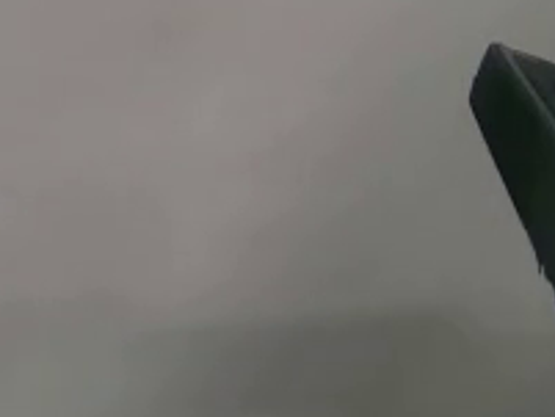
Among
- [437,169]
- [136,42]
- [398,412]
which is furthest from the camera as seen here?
[398,412]

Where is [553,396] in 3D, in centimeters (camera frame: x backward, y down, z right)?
(-63.5, 11.8, 17.0)

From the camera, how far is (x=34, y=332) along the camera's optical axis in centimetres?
47.8

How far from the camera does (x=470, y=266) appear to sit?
50.3 cm

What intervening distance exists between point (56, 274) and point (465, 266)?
0.213 m

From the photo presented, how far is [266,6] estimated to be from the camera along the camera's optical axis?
1.116 ft

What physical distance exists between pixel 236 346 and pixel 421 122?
7.30 inches

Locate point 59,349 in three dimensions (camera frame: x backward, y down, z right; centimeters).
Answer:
(-49.7, 7.9, -12.2)

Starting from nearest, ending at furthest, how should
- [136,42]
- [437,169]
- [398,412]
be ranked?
[136,42], [437,169], [398,412]

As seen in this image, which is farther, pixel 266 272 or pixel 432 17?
pixel 266 272

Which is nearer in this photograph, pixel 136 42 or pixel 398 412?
pixel 136 42

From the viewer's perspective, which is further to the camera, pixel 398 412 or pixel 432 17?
pixel 398 412

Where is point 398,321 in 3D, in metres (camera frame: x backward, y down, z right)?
(-0.532, 0.062, 0.063)

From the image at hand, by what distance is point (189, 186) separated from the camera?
410 mm

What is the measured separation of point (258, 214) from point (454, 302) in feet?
0.477

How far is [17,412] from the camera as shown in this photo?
54.4 cm

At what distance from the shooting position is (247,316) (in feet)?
1.646

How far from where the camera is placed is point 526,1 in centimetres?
36.6

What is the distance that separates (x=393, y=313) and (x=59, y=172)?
221 millimetres

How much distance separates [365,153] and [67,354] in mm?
207

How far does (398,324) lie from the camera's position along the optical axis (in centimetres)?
53.5

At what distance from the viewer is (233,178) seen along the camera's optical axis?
413 mm

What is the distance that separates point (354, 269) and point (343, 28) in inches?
6.50
